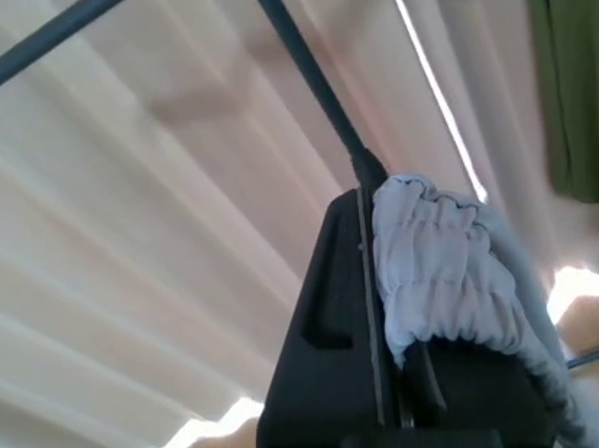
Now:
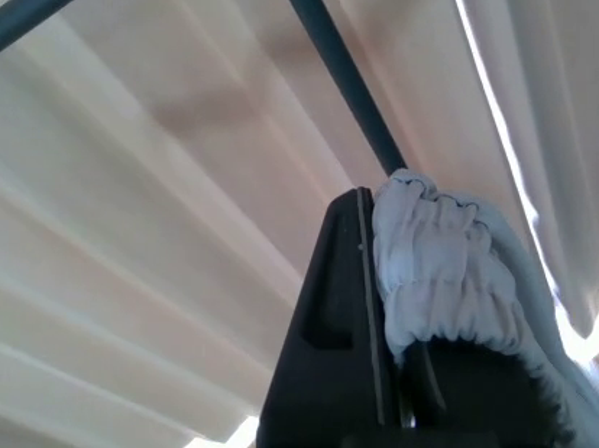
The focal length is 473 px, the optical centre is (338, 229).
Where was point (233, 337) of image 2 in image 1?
[224, 318]
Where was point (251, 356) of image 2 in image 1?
[242, 342]
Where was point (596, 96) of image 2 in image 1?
[528, 91]
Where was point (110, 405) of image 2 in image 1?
[110, 387]
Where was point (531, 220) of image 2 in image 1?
[483, 199]
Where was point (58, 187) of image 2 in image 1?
[71, 176]
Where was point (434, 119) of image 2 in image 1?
[392, 113]
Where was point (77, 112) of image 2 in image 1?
[89, 110]
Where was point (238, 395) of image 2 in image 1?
[230, 378]
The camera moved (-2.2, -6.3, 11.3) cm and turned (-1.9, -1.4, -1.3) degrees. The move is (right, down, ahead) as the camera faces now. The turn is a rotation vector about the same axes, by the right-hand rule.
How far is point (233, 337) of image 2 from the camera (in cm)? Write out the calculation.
Match in image 1: (224, 318)
Lens distortion: small
Without the rotation = (224, 318) rotated by (1.9, 1.4, 1.3) degrees = (235, 299)
Parallax in y = 299 - 337 = -38 px
Pixels from centre = 299 - 229 = 70 px
Depth = (focal length * move down - pixels from centre * move ahead) / parallax = (473 * (-6.3) - 70 * 11.3) / (-38) = (-2979.9 - 791) / (-38) = -3770.9 / (-38) = 99.2 cm
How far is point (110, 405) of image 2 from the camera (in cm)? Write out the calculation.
Match in image 1: (110, 387)
Lens distortion: small
Without the rotation = (110, 387) rotated by (1.9, 1.4, 1.3) degrees = (123, 363)
Parallax in y = 363 - 405 = -42 px
Pixels from centre = 363 - 229 = 134 px
Depth = (focal length * move down - pixels from centre * move ahead) / parallax = (473 * (-6.3) - 134 * 11.3) / (-42) = (-2979.9 - 1514.2) / (-42) = -4494.1 / (-42) = 107.0 cm
